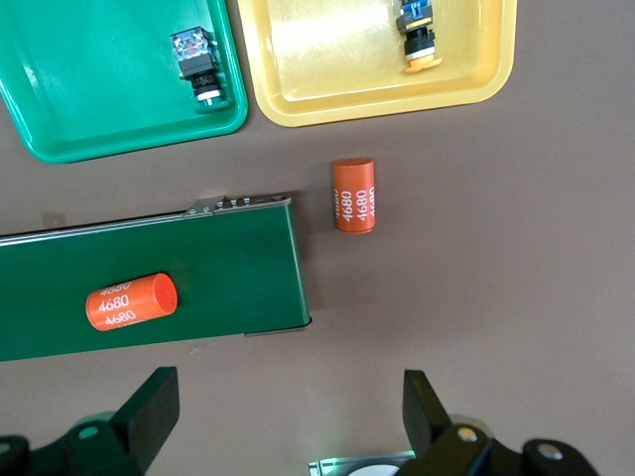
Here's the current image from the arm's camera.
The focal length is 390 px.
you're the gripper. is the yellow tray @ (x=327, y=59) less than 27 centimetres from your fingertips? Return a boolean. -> false
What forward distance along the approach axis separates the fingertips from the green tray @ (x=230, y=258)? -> 26.4 centimetres
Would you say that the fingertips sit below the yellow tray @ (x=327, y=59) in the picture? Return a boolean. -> true
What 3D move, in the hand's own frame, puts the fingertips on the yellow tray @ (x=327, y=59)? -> right 2.2 centimetres, up 22.2 centimetres, forward 27.2 centimetres
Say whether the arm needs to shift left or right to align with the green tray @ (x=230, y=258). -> left
